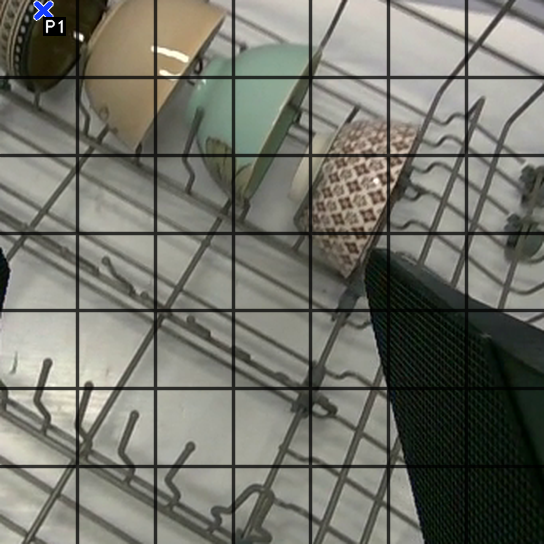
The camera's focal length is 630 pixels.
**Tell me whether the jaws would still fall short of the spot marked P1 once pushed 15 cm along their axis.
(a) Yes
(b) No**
a

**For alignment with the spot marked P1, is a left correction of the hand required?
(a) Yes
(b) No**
a

